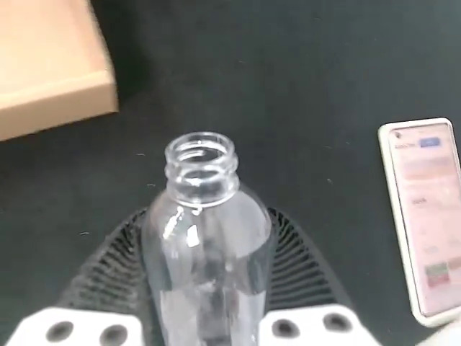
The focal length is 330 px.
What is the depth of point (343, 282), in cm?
24.5
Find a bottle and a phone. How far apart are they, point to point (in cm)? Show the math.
Bottle: at (205, 238), depth ≈ 10.2 cm
Phone: at (425, 217), depth ≈ 26.6 cm
Offset across the image ≈ 16.9 cm
Depth offset = 26.6 - 10.2 = 16.4 cm
Straight-line distance = √(offset across the image² + depth offset²) = √(16.9² + 16.4²) = 23.5 cm
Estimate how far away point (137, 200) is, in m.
0.217
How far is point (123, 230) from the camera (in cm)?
10.9
